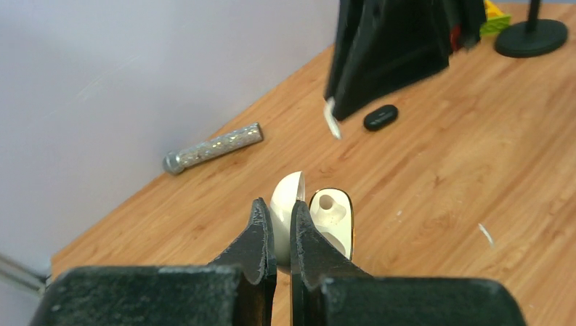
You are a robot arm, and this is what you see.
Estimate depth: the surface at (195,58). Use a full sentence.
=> The image puts the surface at (195,58) at a depth of 680 millimetres.
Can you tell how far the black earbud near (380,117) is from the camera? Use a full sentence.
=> Judging by eye, the black earbud near (380,117) is 561 millimetres from the camera.
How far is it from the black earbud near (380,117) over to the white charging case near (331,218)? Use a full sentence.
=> The segment joining the black earbud near (380,117) and the white charging case near (331,218) has a length of 441 millimetres.
